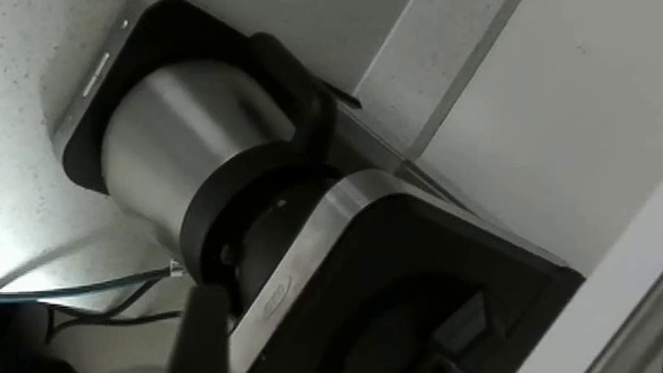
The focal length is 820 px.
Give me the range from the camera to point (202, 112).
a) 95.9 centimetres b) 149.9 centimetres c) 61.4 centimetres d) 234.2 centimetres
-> c
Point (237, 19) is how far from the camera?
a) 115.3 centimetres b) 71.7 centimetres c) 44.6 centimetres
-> b
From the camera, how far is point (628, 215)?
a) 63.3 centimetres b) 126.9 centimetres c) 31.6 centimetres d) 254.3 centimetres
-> a
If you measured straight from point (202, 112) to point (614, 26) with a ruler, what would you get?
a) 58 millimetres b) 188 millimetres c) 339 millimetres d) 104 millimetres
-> c
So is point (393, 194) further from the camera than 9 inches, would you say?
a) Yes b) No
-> a
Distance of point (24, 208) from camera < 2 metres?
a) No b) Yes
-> b
